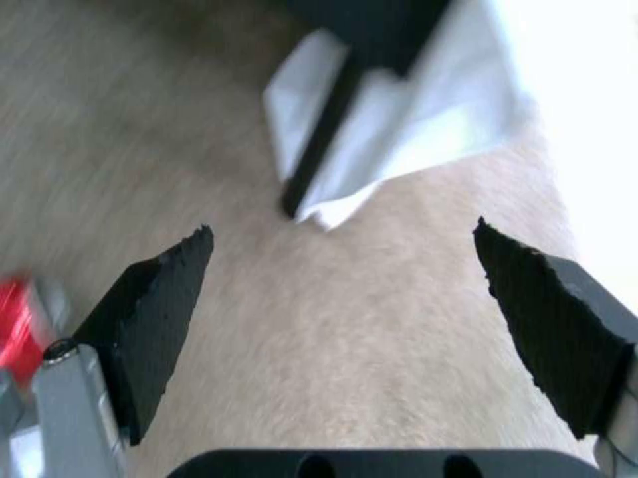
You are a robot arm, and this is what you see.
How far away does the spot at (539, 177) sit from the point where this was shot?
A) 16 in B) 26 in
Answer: B) 26 in
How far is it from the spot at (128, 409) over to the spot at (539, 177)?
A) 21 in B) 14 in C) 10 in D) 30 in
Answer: D) 30 in
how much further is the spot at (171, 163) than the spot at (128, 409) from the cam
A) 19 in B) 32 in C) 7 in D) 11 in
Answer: D) 11 in
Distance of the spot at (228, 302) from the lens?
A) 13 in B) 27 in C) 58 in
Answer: A) 13 in
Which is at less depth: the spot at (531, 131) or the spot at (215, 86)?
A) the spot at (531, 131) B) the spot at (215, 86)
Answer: B) the spot at (215, 86)
